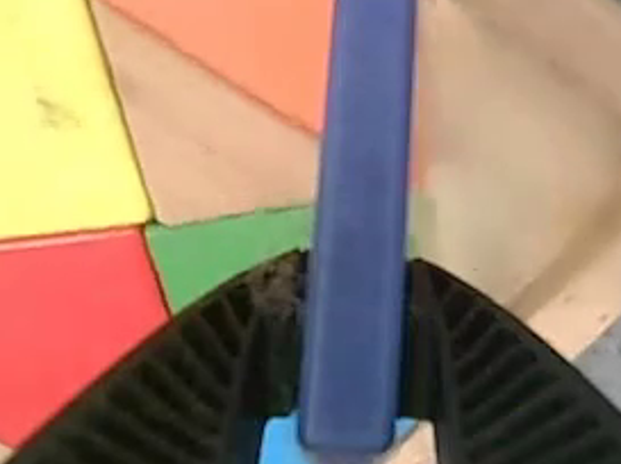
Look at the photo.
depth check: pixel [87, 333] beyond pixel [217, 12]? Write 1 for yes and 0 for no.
1

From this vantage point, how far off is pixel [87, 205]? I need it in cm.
About 15.2 cm.

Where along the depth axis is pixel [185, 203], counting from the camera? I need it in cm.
About 15.0 cm.

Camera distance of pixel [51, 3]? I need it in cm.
About 13.6 cm.

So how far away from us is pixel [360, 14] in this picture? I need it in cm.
About 11.9 cm.

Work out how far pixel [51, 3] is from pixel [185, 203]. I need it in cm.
About 3.4 cm.

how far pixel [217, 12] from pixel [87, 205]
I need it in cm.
About 3.6 cm.

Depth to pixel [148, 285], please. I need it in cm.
About 15.9 cm.

